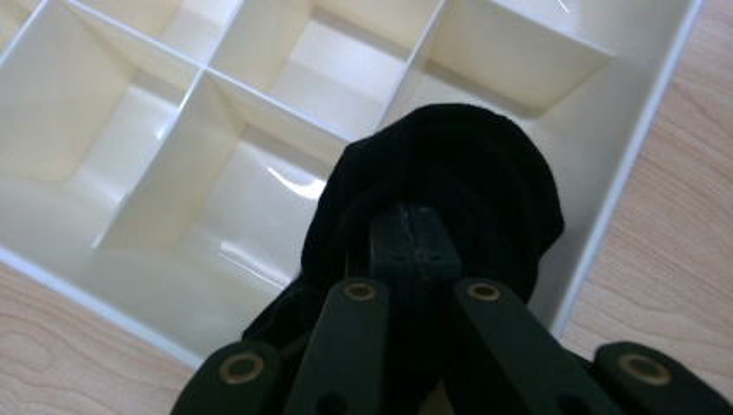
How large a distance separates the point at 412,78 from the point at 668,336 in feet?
0.487

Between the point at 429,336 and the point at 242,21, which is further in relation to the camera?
the point at 242,21

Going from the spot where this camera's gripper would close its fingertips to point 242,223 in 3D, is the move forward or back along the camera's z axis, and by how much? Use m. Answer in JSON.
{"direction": "forward", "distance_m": 0.046}

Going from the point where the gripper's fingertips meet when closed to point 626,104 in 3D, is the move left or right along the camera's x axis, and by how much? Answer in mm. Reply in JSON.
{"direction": "right", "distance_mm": 58}

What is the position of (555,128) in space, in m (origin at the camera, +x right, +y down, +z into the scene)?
(0.073, -0.030, 0.144)

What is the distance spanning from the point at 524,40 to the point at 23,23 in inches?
8.38

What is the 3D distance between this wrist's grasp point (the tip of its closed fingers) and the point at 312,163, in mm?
63

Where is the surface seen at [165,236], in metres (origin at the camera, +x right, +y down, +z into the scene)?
(-0.076, 0.011, 0.142)

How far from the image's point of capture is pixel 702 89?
0.168m

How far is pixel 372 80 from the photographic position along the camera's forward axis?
166 millimetres

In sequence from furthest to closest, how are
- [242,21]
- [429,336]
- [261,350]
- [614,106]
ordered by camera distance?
[242,21]
[614,106]
[429,336]
[261,350]

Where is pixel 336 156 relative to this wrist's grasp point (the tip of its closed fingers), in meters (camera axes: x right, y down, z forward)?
(-0.020, -0.026, 0.029)

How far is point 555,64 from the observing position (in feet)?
0.432

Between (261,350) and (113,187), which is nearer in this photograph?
(261,350)

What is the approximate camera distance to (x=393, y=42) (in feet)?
0.550

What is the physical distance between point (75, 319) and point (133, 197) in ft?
0.268

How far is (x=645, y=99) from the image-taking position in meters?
0.087

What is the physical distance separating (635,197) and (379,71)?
0.407 feet

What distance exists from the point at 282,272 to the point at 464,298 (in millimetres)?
102

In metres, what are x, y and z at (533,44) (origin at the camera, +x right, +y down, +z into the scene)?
(0.057, -0.056, 0.128)

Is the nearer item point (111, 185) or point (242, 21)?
point (242, 21)

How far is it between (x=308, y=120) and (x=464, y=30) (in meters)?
0.069

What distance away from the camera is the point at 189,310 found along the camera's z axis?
10.3cm

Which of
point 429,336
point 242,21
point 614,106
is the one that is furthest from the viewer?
point 242,21

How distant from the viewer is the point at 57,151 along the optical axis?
5.82 inches

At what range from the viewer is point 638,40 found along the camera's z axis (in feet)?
0.352

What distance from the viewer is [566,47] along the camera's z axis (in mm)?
122
